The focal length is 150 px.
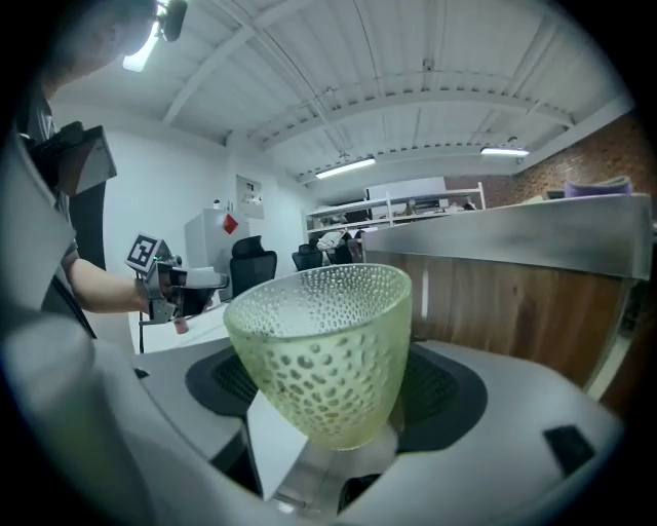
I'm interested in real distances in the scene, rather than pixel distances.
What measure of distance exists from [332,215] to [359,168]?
1.372 metres

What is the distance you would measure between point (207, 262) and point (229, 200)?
3.224 ft

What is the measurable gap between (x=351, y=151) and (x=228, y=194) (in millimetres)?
2465

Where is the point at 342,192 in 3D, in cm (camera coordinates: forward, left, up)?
(412.9, -35.7, 190.9)

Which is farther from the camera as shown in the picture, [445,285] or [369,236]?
[369,236]

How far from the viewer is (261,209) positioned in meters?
2.179

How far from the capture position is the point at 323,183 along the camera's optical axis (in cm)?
395.7

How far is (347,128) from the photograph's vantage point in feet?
6.749

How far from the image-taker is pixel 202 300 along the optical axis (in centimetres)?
23.7

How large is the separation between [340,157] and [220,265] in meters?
2.389

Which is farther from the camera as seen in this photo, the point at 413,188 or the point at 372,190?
the point at 372,190

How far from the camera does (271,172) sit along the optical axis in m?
2.382

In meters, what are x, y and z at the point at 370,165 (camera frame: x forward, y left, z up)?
(3.313, -0.972, 2.273)

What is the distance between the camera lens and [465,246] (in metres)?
0.216

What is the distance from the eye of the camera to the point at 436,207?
2.908 meters

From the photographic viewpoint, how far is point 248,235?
1.539 m

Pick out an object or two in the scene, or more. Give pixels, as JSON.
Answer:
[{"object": "pale green dimpled cup", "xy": [323, 348]}]

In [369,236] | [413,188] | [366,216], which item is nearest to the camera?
[369,236]
